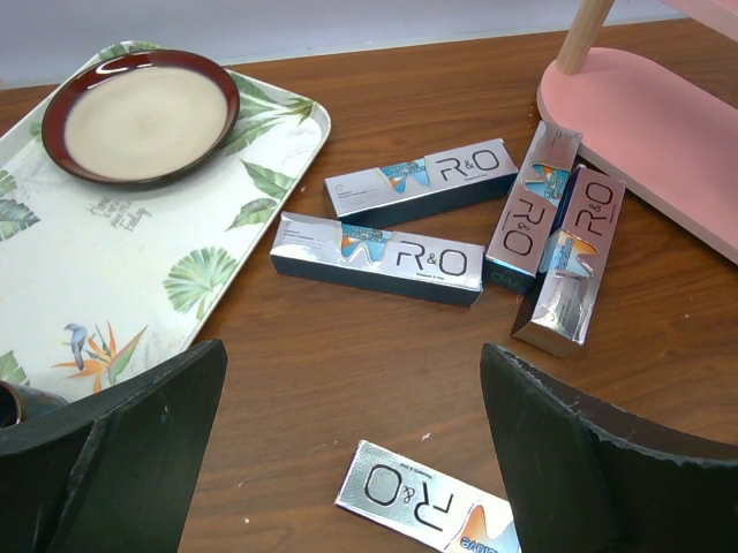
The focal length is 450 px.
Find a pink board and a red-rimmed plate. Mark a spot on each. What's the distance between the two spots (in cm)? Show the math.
Pink board: at (657, 133), depth ~ 48.9 cm
Red-rimmed plate: at (142, 115), depth ~ 48.9 cm
Gap across the image ~ 56.7 cm
Depth gap = 48.9 - 48.9 = 0.0 cm
Total distance = sqrt(gap across the image**2 + depth gap**2) = sqrt(56.7**2 + 0.0**2) = 56.7 cm
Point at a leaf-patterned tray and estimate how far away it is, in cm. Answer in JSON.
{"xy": [113, 275], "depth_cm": 41.2}
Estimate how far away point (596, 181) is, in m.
0.439
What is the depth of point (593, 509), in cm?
7.5
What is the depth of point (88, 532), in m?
0.076
